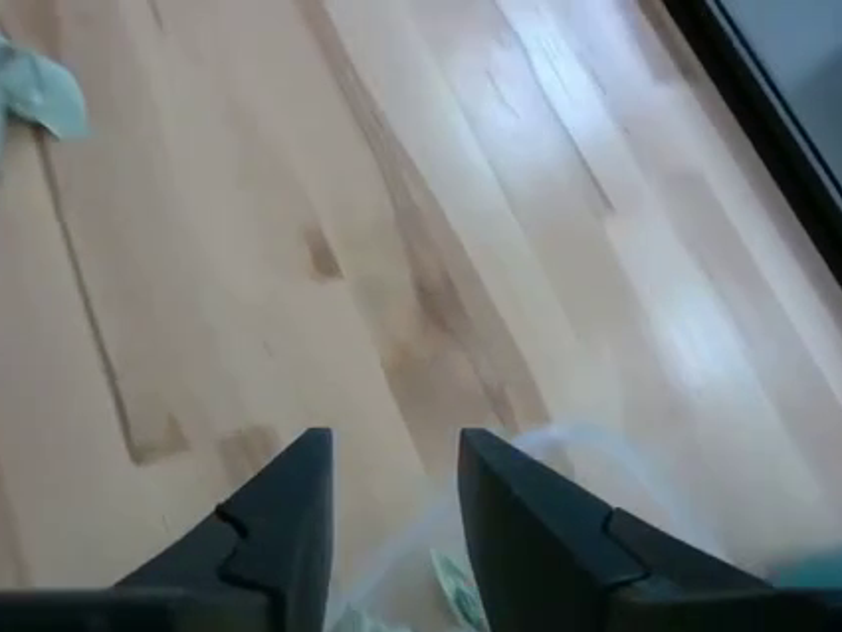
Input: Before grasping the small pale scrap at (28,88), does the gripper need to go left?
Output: yes
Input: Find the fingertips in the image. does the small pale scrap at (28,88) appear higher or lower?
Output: higher
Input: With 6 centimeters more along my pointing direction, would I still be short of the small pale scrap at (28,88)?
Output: yes
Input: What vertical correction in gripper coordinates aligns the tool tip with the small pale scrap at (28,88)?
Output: 6.3 centimeters up
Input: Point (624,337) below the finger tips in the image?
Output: no
